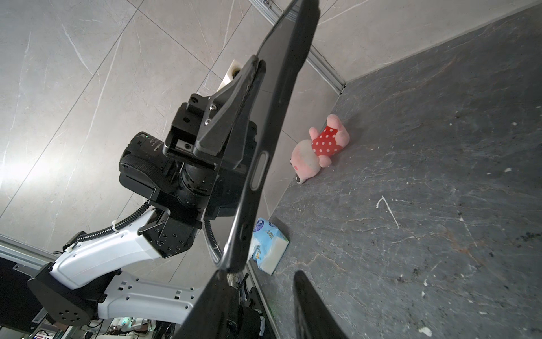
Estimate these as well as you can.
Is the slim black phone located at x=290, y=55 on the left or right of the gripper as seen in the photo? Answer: right
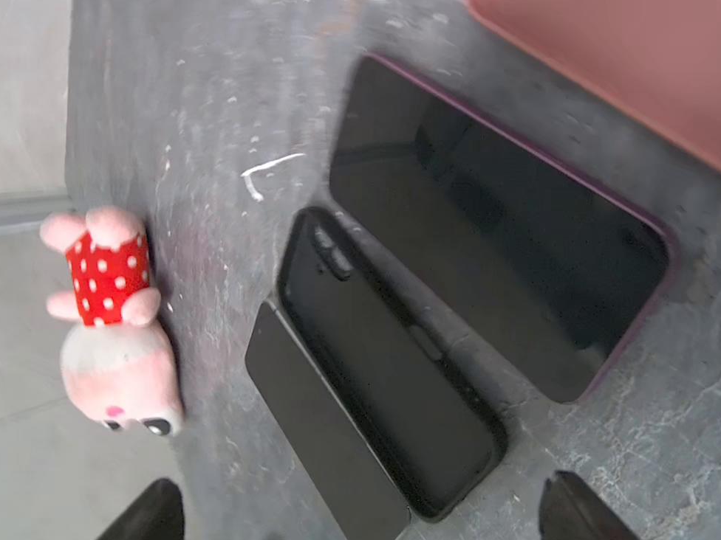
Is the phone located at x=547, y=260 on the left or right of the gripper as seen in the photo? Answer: right
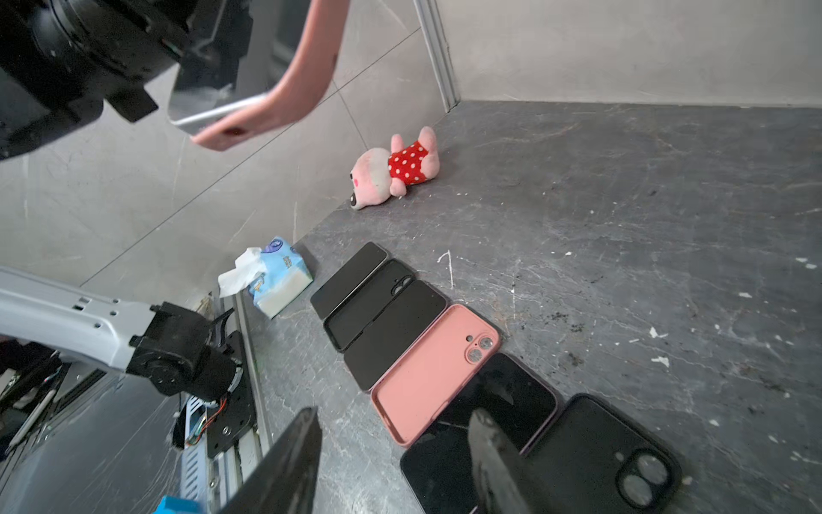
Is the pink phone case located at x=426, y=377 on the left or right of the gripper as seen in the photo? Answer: right
